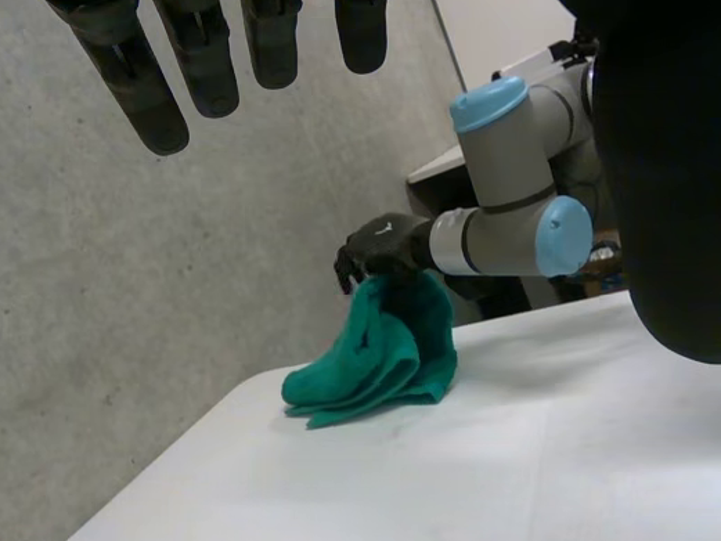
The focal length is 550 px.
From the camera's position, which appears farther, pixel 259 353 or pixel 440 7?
pixel 440 7

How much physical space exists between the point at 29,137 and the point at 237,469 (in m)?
0.503

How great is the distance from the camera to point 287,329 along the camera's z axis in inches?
41.83

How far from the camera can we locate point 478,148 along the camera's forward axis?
454 mm

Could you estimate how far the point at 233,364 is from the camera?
3.015 feet

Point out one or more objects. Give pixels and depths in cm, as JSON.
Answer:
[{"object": "green cloth", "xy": [378, 349], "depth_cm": 58.2}]

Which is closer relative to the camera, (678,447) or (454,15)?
(678,447)

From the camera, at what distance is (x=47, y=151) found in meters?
0.732

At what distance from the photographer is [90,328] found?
72.1 centimetres

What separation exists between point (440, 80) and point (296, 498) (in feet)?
7.035

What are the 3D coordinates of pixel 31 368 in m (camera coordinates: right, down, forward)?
(-0.387, 0.116, 0.646)

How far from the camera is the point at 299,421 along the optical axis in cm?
66.2

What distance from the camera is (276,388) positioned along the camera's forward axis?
0.813 metres

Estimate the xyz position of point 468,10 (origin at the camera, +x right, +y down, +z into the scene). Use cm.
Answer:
(48.0, -115.6, 239.9)

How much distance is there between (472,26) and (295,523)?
2.416 meters

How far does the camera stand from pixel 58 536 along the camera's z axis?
0.623m

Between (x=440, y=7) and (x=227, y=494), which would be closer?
(x=227, y=494)

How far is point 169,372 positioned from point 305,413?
0.253 metres
